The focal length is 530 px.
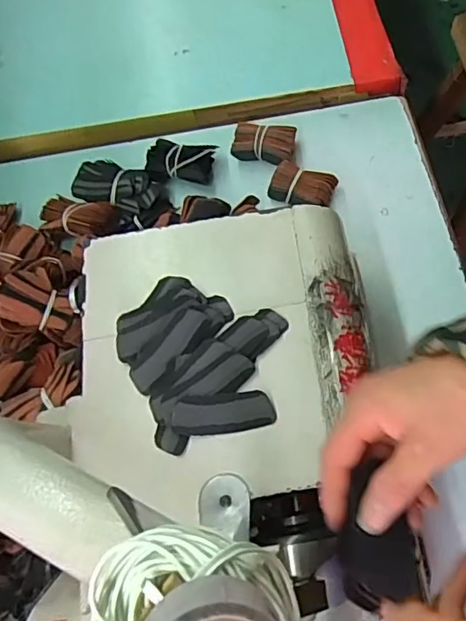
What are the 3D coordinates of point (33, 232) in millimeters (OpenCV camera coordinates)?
(-206, -87, 602)

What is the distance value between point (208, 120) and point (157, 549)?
0.573 metres

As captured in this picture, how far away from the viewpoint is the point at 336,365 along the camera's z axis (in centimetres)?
39.0

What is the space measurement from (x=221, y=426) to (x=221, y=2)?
1.913 ft

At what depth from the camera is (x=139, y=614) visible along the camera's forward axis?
0.665ft

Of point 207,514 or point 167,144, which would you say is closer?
point 207,514

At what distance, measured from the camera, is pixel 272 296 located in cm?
41.9

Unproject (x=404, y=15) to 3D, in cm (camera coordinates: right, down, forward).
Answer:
(57.0, -97.8, 162.3)

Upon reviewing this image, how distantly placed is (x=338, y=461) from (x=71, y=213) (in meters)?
0.412

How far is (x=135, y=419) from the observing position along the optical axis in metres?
0.401

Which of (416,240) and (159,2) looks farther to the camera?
(159,2)

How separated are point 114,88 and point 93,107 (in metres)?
0.041

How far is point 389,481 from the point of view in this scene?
29.0 cm

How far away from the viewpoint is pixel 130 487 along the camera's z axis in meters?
0.385

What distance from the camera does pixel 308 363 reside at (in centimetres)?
39.4

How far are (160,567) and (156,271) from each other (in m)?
0.277

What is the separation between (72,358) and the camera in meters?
0.520

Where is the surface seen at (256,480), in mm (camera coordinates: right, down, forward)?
(20, 114, 375)

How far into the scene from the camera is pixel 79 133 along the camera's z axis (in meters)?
0.675

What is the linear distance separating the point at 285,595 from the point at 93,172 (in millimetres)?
509

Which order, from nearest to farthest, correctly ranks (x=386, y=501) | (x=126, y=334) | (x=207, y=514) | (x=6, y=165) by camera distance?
(x=386, y=501)
(x=207, y=514)
(x=126, y=334)
(x=6, y=165)

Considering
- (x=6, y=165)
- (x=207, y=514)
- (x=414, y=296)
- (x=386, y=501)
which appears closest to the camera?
(x=386, y=501)

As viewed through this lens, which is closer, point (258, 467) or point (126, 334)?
point (258, 467)
